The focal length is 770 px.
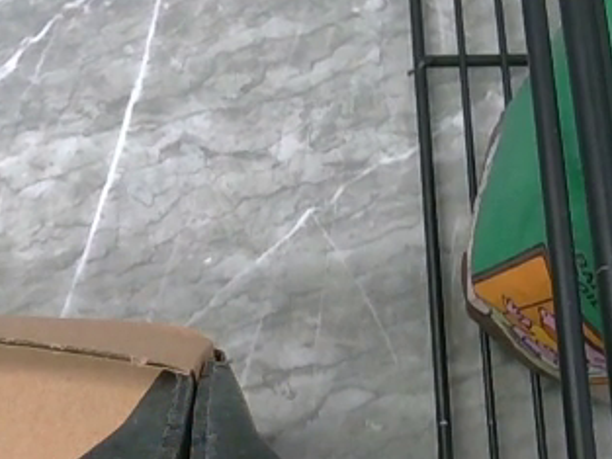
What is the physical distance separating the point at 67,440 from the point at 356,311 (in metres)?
0.162

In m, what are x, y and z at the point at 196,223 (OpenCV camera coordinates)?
(-0.044, -0.002, 0.305)

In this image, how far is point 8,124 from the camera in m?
0.321

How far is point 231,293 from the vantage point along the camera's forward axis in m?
0.295

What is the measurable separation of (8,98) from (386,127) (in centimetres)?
16.1

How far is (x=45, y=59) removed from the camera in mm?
332

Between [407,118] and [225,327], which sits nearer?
[225,327]

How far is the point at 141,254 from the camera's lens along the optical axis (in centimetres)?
30.0

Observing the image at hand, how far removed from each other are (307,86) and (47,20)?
0.121m

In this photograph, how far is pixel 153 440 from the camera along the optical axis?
0.099 m

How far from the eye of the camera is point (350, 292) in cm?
29.6

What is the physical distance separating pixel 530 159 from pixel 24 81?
0.219m

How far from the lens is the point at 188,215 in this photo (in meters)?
0.306

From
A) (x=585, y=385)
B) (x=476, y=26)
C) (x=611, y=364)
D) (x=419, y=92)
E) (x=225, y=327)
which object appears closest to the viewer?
(x=611, y=364)

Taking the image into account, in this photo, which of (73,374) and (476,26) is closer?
(73,374)

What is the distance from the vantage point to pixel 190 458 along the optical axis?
96 millimetres

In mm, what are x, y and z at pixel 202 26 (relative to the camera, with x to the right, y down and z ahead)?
(-45, -88, 338)

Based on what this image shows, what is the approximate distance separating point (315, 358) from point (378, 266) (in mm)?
43

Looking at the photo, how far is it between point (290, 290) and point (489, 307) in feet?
0.256

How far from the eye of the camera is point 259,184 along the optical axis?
1.022ft

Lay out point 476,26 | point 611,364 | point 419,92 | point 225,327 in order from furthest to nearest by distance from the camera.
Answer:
point 476,26
point 419,92
point 225,327
point 611,364

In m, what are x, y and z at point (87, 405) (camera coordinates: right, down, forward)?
(-0.043, 0.035, 0.146)

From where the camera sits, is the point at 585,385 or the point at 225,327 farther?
the point at 225,327
